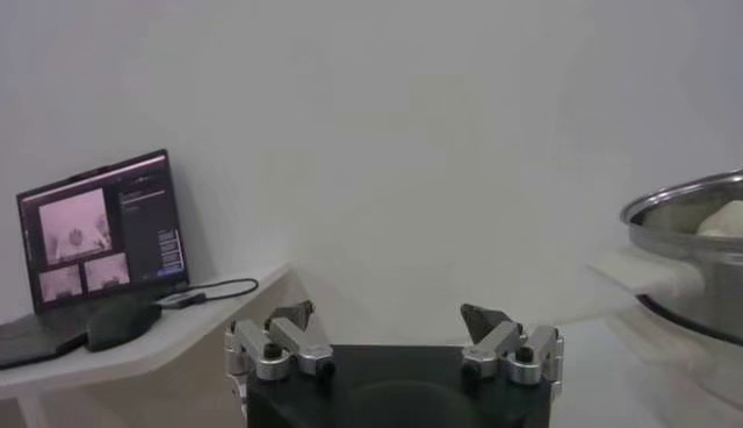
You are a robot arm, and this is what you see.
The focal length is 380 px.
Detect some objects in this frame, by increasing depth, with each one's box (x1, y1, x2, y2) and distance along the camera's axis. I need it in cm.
white object in pot: [590, 247, 705, 298]; 29.5 cm
metal cooking pot: [621, 170, 743, 345]; 38.7 cm
black computer mouse: [85, 299, 161, 351]; 43.3 cm
black laptop: [0, 150, 188, 369]; 73.1 cm

